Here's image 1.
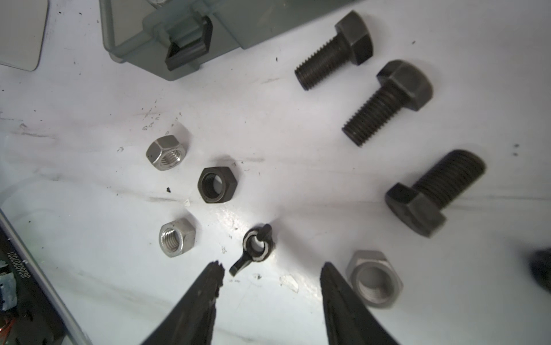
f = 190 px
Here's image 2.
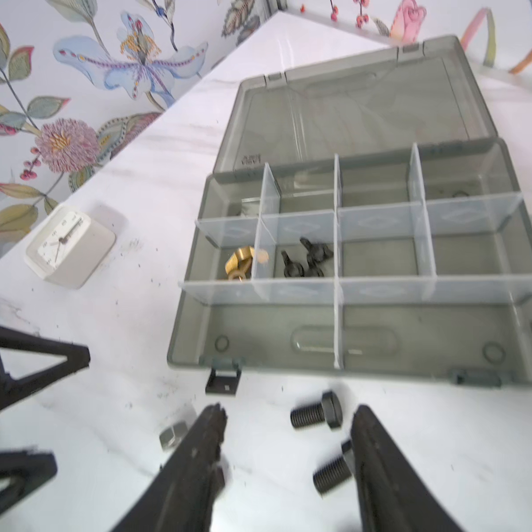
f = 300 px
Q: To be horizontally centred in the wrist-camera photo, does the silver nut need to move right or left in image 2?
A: right
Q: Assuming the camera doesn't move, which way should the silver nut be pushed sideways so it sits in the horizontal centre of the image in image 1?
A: left
